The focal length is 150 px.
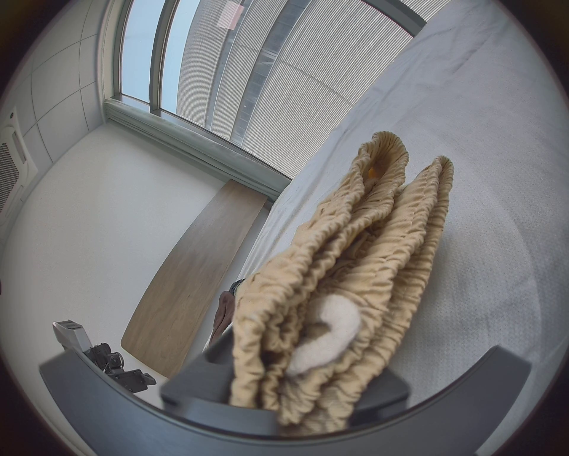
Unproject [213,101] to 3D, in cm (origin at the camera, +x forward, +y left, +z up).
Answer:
(93.9, 56.5, 101.2)

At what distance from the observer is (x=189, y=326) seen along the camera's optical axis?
2.325ft

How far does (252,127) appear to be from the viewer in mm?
1032

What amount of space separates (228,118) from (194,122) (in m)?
0.406

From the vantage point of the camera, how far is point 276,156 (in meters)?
1.147

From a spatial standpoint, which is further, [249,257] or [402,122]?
[249,257]

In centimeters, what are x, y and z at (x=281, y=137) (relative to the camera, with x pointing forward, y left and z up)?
(101.9, 2.1, 65.9)

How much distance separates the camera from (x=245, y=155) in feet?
3.962

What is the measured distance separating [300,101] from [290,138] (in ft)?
0.872

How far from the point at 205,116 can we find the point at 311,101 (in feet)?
3.057

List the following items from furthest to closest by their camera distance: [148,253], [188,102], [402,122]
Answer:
[188,102] → [148,253] → [402,122]

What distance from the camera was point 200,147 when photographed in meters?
1.077

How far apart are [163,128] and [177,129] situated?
17.2 centimetres

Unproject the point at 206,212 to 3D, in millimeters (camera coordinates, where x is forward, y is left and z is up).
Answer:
(1095, 593, 122)

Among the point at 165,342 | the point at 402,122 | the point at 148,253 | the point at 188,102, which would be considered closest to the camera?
the point at 402,122

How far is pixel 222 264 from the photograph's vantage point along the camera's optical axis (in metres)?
0.963

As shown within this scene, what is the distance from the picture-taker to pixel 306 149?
1019mm

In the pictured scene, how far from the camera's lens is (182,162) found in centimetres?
124.4

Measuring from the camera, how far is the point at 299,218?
1.430 ft

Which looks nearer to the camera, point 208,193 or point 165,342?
point 165,342

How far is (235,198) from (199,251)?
0.537 meters

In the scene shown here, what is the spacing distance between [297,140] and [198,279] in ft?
3.743
